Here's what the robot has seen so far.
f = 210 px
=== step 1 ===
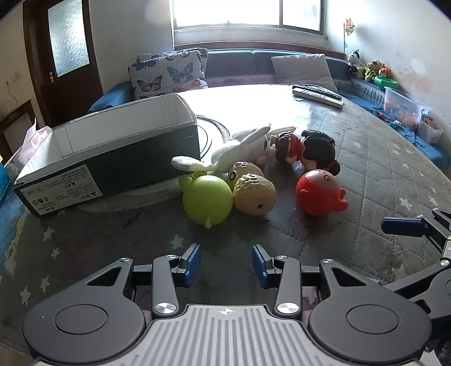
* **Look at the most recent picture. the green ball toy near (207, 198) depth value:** 0.19 metres
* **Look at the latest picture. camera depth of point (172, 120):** 0.40 metres
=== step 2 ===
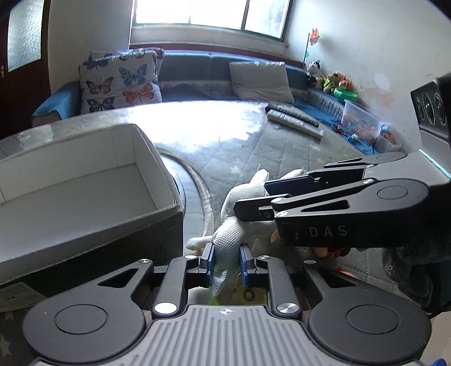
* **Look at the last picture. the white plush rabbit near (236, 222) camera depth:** 0.16 metres
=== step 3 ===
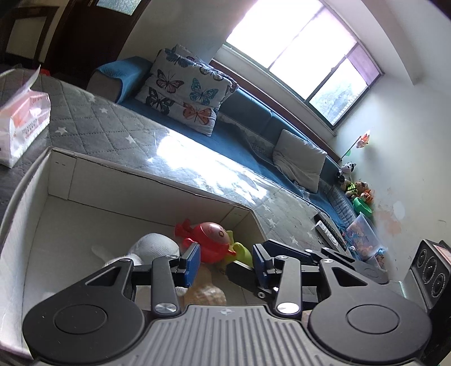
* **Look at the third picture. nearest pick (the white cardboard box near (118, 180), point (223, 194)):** the white cardboard box near (118, 180)
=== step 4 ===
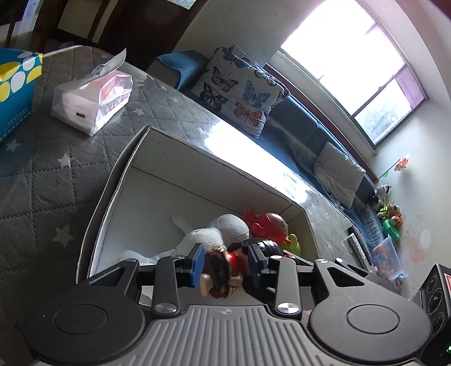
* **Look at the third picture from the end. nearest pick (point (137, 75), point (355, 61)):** point (137, 75)
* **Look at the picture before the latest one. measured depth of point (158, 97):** 1.25 metres
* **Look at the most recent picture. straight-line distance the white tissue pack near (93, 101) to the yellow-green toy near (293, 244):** 0.34 metres
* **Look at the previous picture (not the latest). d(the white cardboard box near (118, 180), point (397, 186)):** 2.46 metres
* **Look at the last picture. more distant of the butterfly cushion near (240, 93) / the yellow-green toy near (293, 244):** the butterfly cushion
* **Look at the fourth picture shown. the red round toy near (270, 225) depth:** 0.27 metres
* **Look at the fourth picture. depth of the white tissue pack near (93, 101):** 0.21 metres
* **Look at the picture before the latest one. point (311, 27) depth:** 1.83 metres
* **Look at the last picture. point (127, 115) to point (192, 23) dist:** 1.73 metres
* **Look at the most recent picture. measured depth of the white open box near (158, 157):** 0.25 metres
